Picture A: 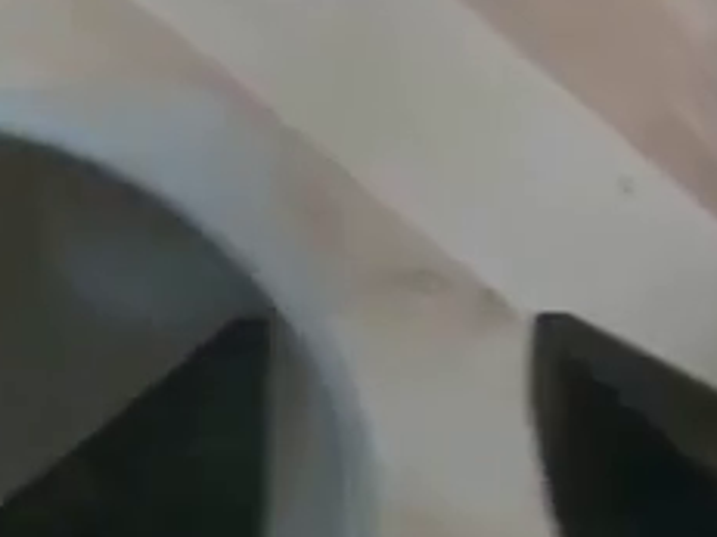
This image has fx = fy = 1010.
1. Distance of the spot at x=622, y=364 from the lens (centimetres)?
9.2 cm.
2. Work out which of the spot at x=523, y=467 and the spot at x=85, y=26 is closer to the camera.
The spot at x=85, y=26.
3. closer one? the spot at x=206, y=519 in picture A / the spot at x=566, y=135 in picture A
The spot at x=206, y=519 in picture A.
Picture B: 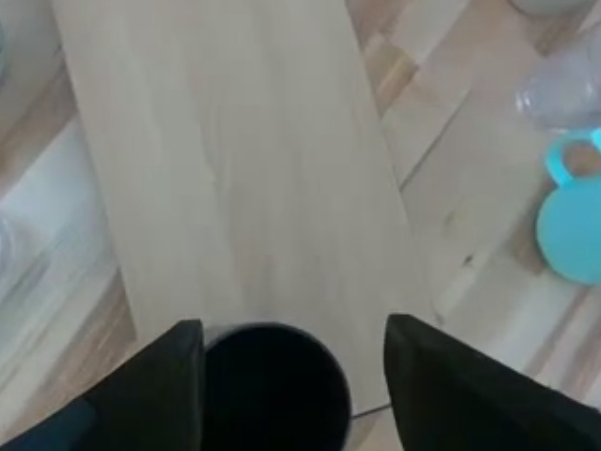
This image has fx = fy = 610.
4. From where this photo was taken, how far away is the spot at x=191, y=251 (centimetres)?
38.3 cm.
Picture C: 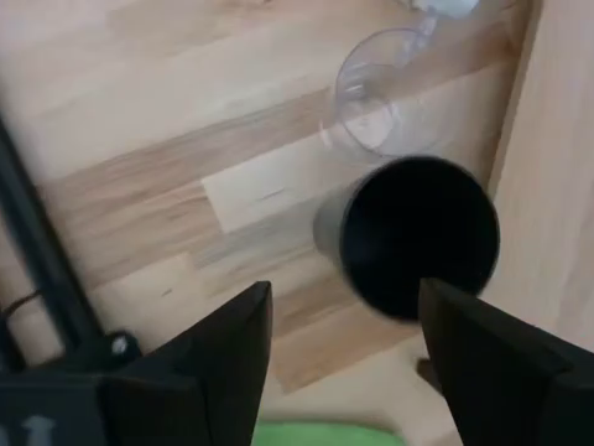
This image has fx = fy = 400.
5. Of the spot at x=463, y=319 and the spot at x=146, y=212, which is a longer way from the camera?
The spot at x=146, y=212.
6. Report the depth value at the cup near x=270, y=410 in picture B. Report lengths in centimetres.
27.7 cm.
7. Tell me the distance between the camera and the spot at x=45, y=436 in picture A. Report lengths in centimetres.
18.6 cm.
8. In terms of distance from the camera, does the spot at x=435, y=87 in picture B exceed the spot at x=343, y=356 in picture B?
Yep.
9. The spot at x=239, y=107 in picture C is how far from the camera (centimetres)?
29.3 cm.
